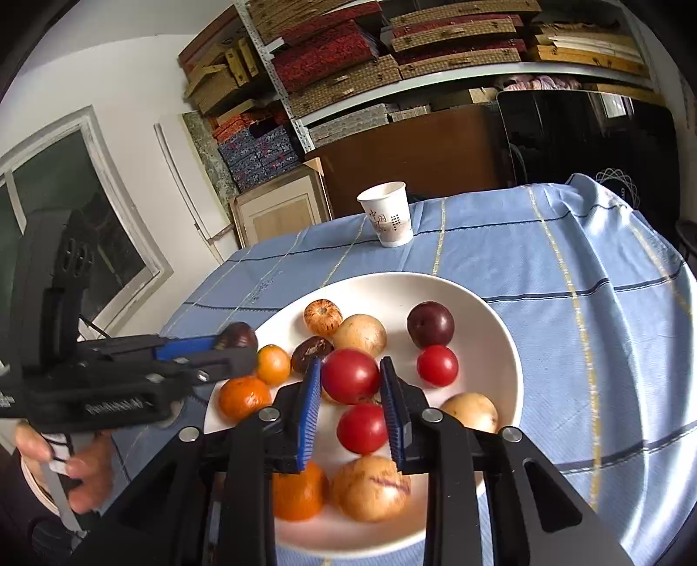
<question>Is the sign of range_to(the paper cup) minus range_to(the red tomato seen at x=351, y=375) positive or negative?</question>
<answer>Positive</answer>
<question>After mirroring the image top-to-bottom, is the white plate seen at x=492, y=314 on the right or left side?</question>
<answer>Right</answer>
